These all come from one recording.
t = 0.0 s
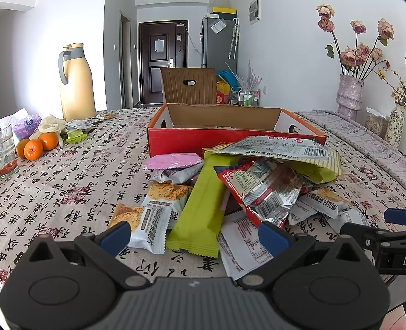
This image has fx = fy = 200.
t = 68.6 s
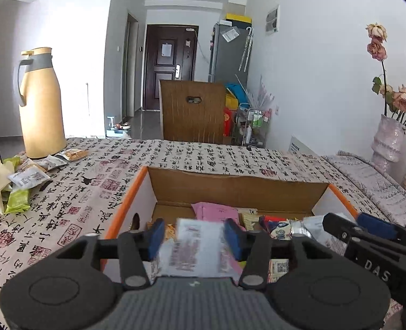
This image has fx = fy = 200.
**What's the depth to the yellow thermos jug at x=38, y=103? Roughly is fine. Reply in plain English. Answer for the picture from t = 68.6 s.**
The yellow thermos jug at x=38, y=103 sits about 37cm away.

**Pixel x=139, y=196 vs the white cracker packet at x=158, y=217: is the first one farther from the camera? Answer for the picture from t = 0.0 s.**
yes

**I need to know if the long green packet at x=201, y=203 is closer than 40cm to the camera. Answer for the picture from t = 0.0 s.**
yes

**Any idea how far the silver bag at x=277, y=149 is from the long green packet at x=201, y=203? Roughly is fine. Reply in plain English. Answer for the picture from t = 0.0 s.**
Approximately 11cm.

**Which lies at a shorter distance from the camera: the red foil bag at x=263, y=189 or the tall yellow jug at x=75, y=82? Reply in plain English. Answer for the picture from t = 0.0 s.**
The red foil bag is closer to the camera.

